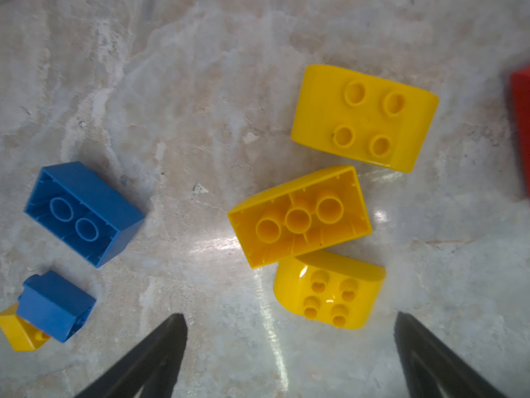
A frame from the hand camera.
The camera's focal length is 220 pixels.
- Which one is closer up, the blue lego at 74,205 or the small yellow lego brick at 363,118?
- The small yellow lego brick is closer.
